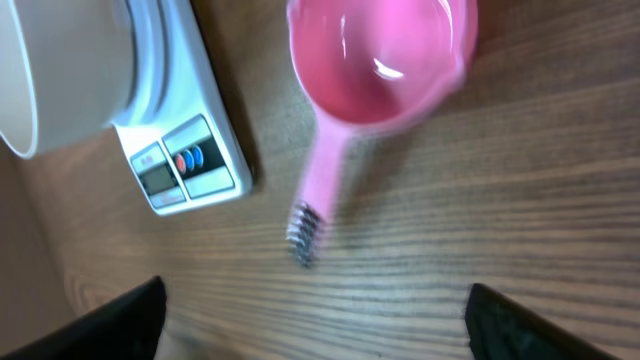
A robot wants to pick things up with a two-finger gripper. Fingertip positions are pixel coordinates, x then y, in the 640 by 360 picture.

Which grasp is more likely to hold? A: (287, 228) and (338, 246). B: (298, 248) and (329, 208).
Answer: A

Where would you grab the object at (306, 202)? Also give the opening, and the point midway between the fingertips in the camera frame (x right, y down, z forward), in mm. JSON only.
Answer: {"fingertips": [[287, 219], [341, 241]], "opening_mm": 44, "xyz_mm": [-2, 32, 204]}

